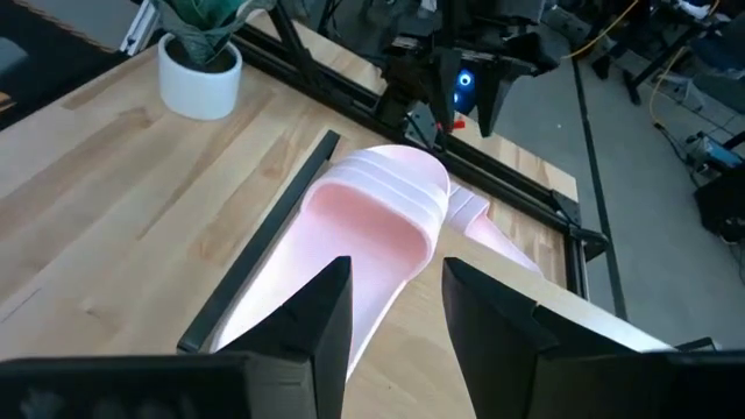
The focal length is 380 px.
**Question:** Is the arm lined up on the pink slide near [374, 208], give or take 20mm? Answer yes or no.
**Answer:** no

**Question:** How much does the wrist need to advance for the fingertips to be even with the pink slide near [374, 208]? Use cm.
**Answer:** 14.4cm

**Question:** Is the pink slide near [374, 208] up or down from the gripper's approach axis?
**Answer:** down

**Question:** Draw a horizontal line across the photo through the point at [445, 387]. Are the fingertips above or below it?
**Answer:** above

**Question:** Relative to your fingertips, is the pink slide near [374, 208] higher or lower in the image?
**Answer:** higher

